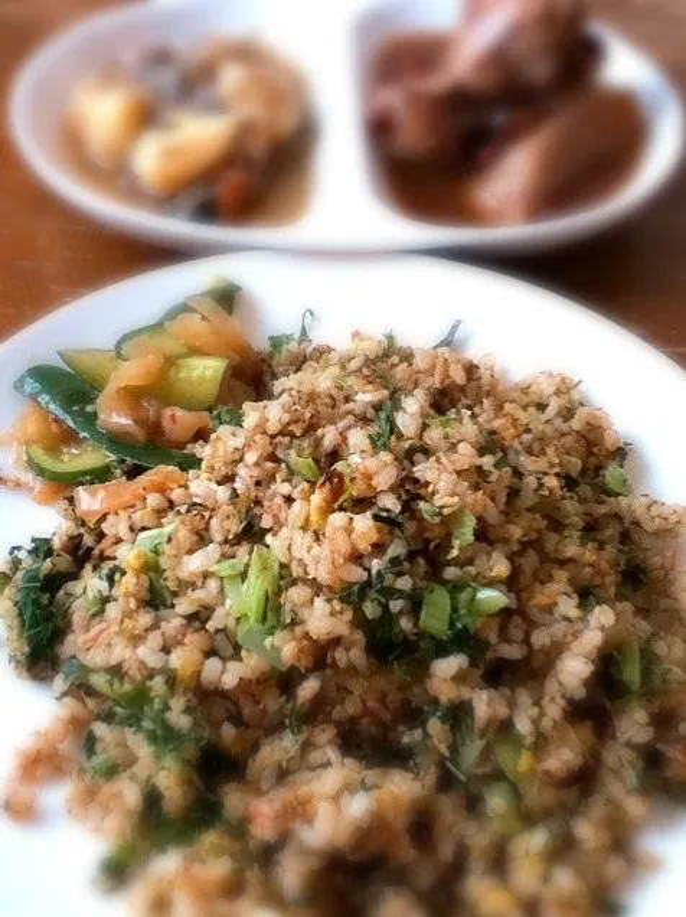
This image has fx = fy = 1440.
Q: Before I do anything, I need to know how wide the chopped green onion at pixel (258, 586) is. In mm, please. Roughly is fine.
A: 8 millimeters.
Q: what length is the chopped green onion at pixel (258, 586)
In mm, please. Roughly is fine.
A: 17 millimeters.
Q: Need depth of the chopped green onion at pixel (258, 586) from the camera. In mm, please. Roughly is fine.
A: 334 millimeters.
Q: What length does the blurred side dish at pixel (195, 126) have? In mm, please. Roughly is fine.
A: 82 millimeters.
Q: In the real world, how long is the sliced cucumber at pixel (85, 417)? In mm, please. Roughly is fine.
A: 49 millimeters.
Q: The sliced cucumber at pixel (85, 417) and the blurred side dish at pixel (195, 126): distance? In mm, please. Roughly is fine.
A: 150 millimeters.
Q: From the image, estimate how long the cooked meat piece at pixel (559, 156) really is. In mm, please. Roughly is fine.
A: 63 millimeters.
